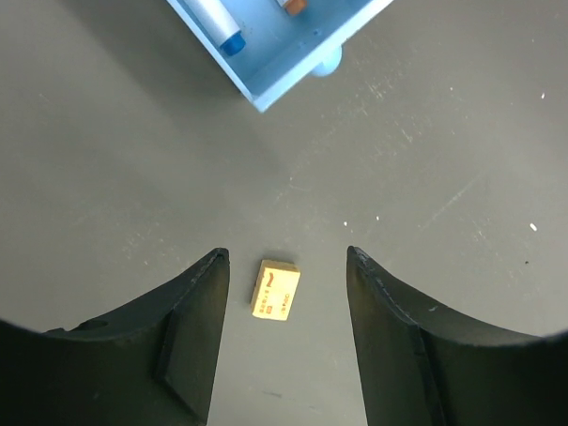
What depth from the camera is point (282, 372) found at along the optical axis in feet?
0.816

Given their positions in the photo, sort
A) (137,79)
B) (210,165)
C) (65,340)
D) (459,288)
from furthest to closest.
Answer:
(459,288) > (210,165) > (137,79) > (65,340)

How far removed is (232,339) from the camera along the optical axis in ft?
0.761

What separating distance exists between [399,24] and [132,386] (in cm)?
20.7

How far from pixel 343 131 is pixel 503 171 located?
117mm

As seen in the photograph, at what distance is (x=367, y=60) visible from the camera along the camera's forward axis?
0.198 meters

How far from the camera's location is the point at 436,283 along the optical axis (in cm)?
25.5

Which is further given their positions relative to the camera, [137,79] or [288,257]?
[288,257]

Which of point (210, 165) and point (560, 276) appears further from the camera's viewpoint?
point (560, 276)

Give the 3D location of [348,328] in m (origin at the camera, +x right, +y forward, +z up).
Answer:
(0.044, 0.250, -0.079)

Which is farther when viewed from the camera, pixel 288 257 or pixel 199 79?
pixel 288 257

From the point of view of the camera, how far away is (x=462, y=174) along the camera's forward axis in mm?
233

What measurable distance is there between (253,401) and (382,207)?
0.157 metres

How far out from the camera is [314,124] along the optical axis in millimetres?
202

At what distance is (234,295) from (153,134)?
0.340 ft

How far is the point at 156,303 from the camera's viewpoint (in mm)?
90

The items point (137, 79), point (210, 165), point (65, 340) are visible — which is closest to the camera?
point (65, 340)

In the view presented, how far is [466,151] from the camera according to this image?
228mm

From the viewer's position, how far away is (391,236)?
0.235m

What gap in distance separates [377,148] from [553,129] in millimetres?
125

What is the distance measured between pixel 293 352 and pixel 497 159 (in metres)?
0.183

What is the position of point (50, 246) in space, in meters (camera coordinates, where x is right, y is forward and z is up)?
(-0.123, 0.191, -0.018)

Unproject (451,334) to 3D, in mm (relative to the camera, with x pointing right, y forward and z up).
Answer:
(30, 65, -22)
